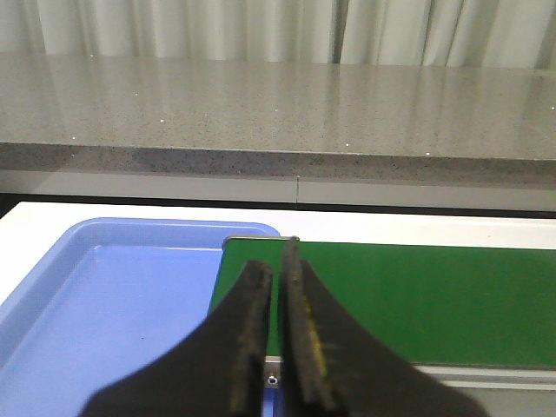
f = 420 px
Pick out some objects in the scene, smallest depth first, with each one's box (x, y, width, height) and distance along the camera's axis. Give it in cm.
green board: [211, 239, 345, 129]; 36.2 cm
blue tray: [0, 218, 279, 199]; 45.7 cm

